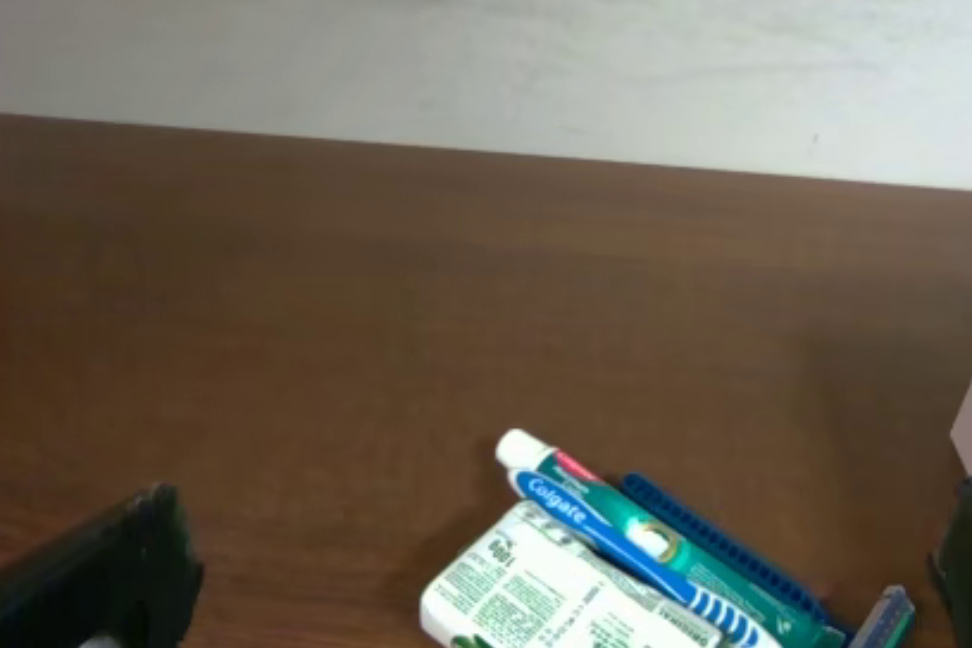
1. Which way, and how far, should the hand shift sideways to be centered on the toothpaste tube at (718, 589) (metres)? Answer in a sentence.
Compared with the fingertips, the toothpaste tube at (718, 589) sits off to the side by 0.050m right.
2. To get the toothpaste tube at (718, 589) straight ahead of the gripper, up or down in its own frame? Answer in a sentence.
In the gripper's own frame, pointing straight at the toothpaste tube at (718, 589) requires the gripper to move down.
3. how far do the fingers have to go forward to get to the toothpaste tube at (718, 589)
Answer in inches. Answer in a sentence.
Counting only the direction the gripper points, the toothpaste tube at (718, 589) is ahead of the jaw tips by 4.6in.
